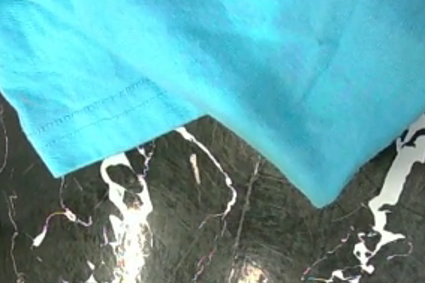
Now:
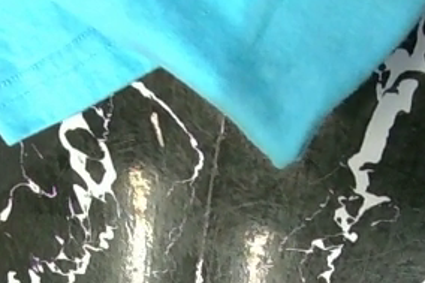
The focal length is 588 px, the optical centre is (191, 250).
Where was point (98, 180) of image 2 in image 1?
[134, 211]
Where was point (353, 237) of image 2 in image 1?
[370, 269]
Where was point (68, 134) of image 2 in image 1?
[109, 169]
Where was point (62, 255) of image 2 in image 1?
[91, 279]
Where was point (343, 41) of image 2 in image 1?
[377, 105]
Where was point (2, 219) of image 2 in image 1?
[35, 244]
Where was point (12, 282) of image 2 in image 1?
out of view
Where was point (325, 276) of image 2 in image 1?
out of view
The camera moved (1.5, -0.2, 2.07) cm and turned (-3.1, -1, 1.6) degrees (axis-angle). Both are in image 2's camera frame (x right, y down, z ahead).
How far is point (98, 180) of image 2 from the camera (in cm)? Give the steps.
In image 1: (134, 211)
Lens distortion: small
With the camera's turn undone = (134, 211) rotated by (3.1, 1, -1.6) degrees = (143, 180)
Disparity in x = 143 - 98 = 45 px
Pixels from centre = 143 - 191 = -48 px
Depth = (focal length × move right - pixels from centre × move ahead) / disparity = (588 × 1.5 - (-48) × 2.07) / 45 = (882 - (-99.36)) / 45 = 981.36 / 45 = 21.8 cm
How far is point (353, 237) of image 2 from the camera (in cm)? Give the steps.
In image 1: (370, 269)
Lens distortion: small
With the camera's turn undone = (370, 269) rotated by (3.1, 1, -1.6) degrees = (381, 232)
Disparity in x = 381 - 353 = 28 px
Pixels from centre = 381 - 191 = 190 px
Depth = (focal length × move right - pixels from centre × move ahead) / disparity = (588 × 1.5 - 190 × 2.07) / 28 = (882 - 393.3) / 28 = 488.7 / 28 = 17.5 cm
